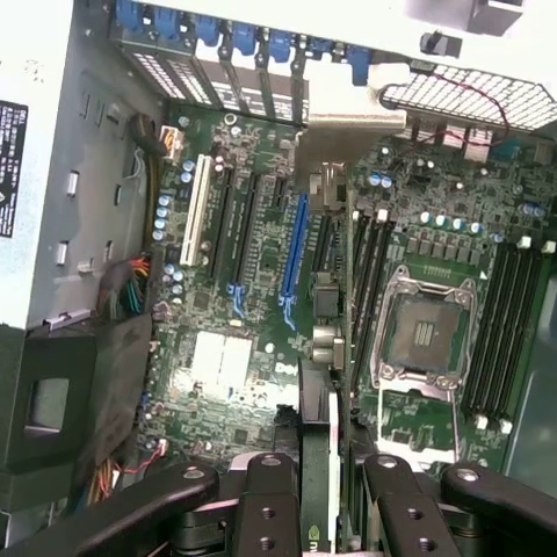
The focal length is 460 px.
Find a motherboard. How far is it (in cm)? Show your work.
Pixel: (453, 219)
Edge pixels: (159, 283), (535, 319)
Size in the image = √((535 − 159)² + (319 − 283)²) = 378 px
Real size ≈ 30.6 cm
Distance from the camera = focal length × real size / size in the image = 460 × 30.6 / 378 = 37.2 cm
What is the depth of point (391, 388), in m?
0.36
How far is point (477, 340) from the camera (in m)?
0.37
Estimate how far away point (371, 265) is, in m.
0.37
